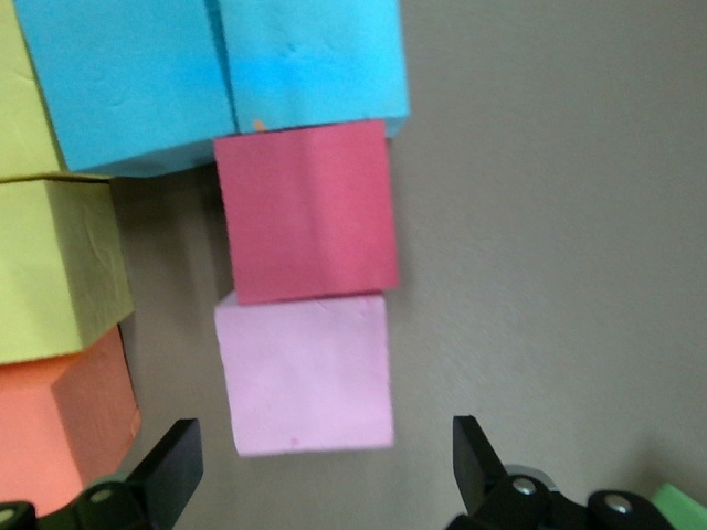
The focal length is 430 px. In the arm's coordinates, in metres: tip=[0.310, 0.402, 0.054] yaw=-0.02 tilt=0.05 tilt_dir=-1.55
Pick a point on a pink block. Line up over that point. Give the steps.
Pink block: at (303, 370)
Spot straight below the gripper: (328, 419)
Offset right in the picture: about -0.008 m
Offset up in the picture: about 0.021 m
Picture right, in the arm's axes = (cos(yaw), sin(yaw)) = (cos(-0.02), sin(-0.02)) = (1.000, -0.020)
Picture up, in the arm's axes = (-sin(yaw), cos(yaw)) = (0.020, 1.000)
Move = offset right * picture right + offset up * picture up = -0.008 * (1.000, -0.020) + 0.021 * (0.020, 1.000) = (-0.008, 0.021) m
Target = tip + move = (0.310, 0.402) + (-0.008, 0.021) = (0.302, 0.423) m
Distance to move = sqrt((-0.008)^2 + 0.021^2) = 0.022 m
Lined up already (within 0.02 m)? 0.022 >= 0.02, so no
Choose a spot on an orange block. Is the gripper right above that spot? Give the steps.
Orange block: at (67, 424)
Spot straight below the gripper: (328, 419)
Offset right in the picture: about -0.100 m
Offset up in the picture: about 0.000 m
Picture right, in the arm's axes = (cos(yaw), sin(yaw)) = (cos(-0.02), sin(-0.02)) = (1.000, -0.020)
Picture up, in the arm's axes = (-sin(yaw), cos(yaw)) = (0.020, 1.000)
Move = offset right * picture right + offset up * picture up = -0.100 * (1.000, -0.020) + 0.000 * (0.020, 1.000) = (-0.100, 0.002) m
Target = tip + move = (0.310, 0.402) + (-0.100, 0.002) = (0.210, 0.404) m
Distance to move = sqrt((-0.100)^2 + 0.002^2) = 0.100 m
Lined up (within 0.02 m)? 0.100 >= 0.02, so no
